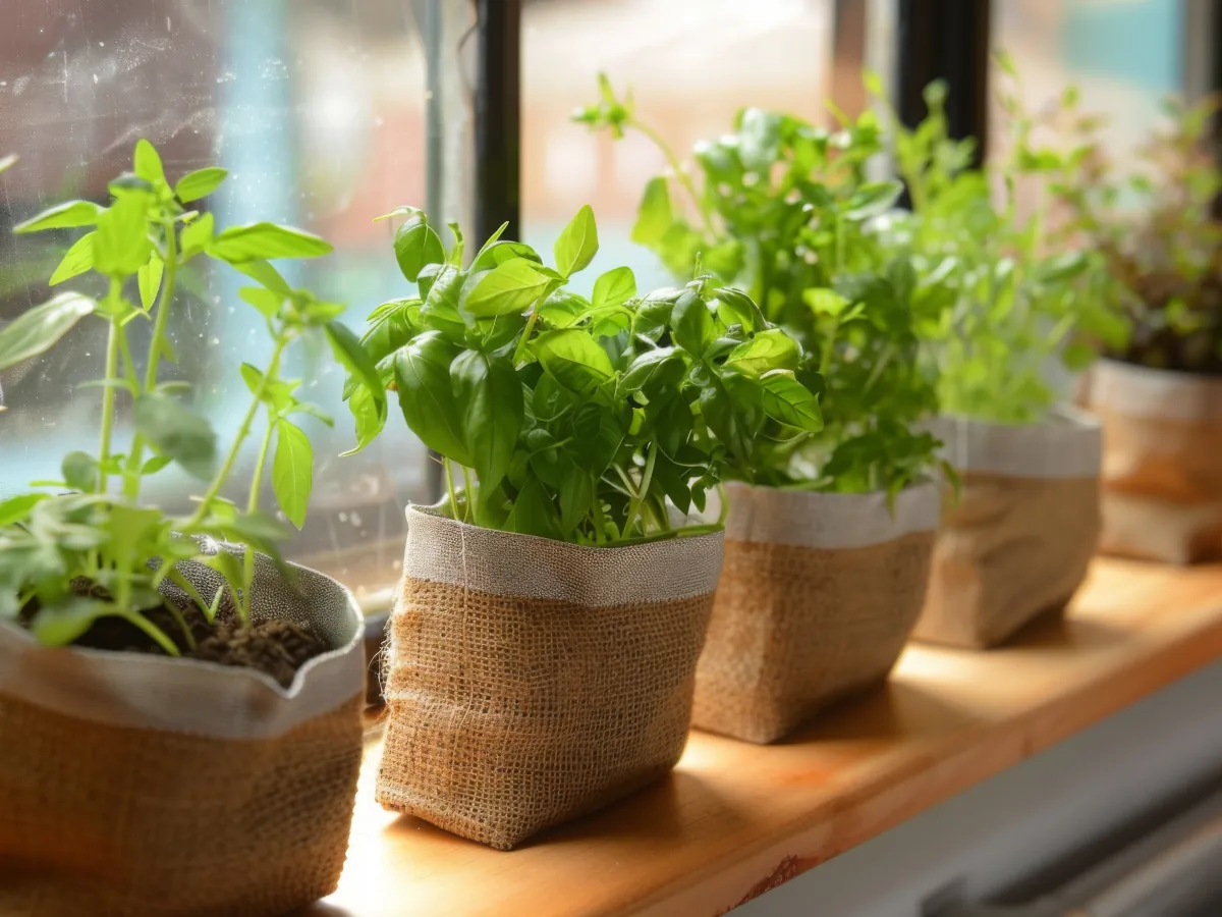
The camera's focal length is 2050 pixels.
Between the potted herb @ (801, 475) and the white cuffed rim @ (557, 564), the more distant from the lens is the potted herb.
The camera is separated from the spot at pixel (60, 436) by 81.9 cm.
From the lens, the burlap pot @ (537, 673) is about 79.0 cm away.
